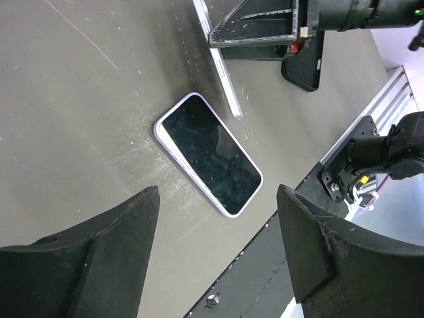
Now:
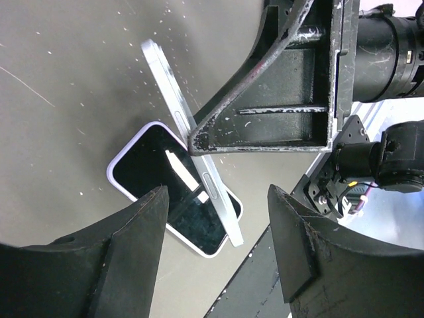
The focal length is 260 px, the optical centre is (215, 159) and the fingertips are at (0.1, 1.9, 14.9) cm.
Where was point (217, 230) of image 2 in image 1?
[240, 194]
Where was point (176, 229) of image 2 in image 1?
[205, 186]
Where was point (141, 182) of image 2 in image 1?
[180, 140]
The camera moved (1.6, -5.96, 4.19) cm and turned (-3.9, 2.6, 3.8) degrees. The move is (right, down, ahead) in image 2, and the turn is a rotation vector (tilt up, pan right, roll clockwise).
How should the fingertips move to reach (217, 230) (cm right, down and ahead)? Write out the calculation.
Same point in image 1: (240, 194)
Lens distortion: small
Without the rotation = (240, 194) rotated by (3.9, -2.6, -3.8) degrees = (230, 175)
Parallax in y = 175 - 230 = -55 px
Pixels from centre = 175 - 159 = 16 px
Depth = (focal length * move down - pixels from centre * move ahead) / parallax = (260 * (-5.96) - 16 * 4.19) / (-55) = (-1549.6 - 67.04) / (-55) = -1616.64 / (-55) = 29.4 cm
Right of the camera = (x - centre x) * depth / focal length = (217 - 215) * 29.4 / 260 = 0.2 cm
Down from the camera = (y - centre y) * depth / focal length = (230 - 159) * 29.4 / 260 = 8.0 cm
Offset = (right, down, depth) - fingertips = (0.2, 8.0, 29.4) - (0.1, 1.9, 14.9) = (0.1, 6.1, 14.5) cm
Between the fingers? no
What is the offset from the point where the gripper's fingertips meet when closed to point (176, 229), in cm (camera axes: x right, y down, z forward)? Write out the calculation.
Same point in image 1: (205, 186)
Lens distortion: small
Without the rotation = (205, 186) rotated by (3.9, -2.6, -3.8) degrees = (194, 169)
Parallax in y = 169 - 229 = -60 px
Pixels from centre = 169 - 159 = 10 px
Depth = (focal length * move down - pixels from centre * move ahead) / parallax = (260 * (-5.96) - 10 * 4.19) / (-60) = (-1549.6 - 41.9) / (-60) = -1591.5 / (-60) = 26.5 cm
Right of the camera = (x - centre x) * depth / focal length = (176 - 215) * 26.5 / 260 = -4.0 cm
Down from the camera = (y - centre y) * depth / focal length = (229 - 159) * 26.5 / 260 = 7.1 cm
Offset = (right, down, depth) - fingertips = (-4.0, 7.1, 26.5) - (0.1, 1.9, 14.9) = (-4.1, 5.2, 11.6) cm
Between the fingers? no
